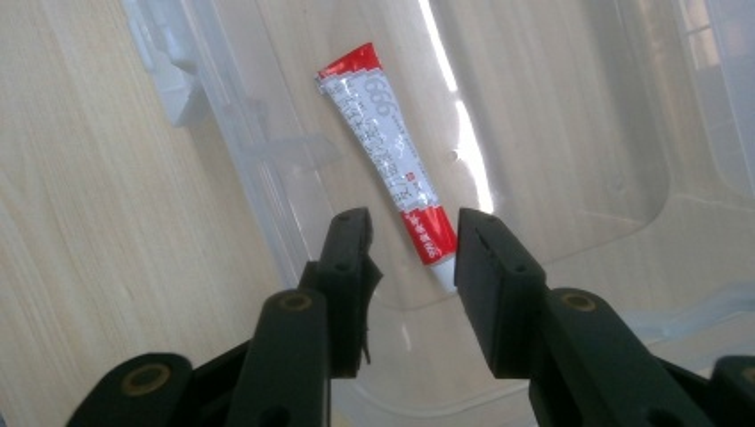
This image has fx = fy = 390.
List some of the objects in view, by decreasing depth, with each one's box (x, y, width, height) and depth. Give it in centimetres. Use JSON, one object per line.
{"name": "clear plastic container", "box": [125, 0, 630, 425], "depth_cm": 20.6}
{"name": "clear plastic container", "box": [678, 0, 77, 196], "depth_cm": 20.0}
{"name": "red white glue tube", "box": [317, 43, 139, 249], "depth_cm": 19.0}

